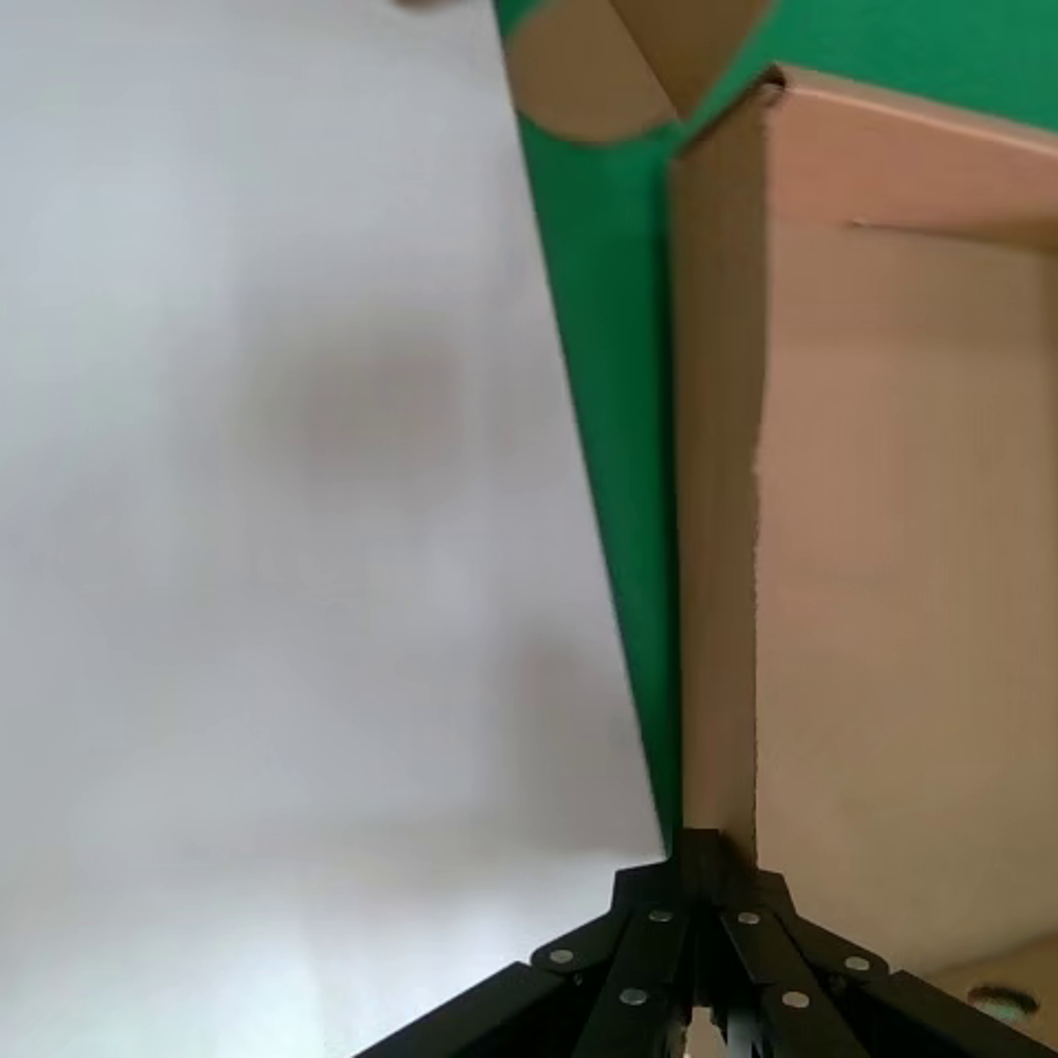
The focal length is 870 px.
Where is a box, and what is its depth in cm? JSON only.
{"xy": [981, 616], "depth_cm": 26.0}
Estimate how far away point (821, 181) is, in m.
0.22
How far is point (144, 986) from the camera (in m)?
0.19
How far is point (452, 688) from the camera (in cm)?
21.4
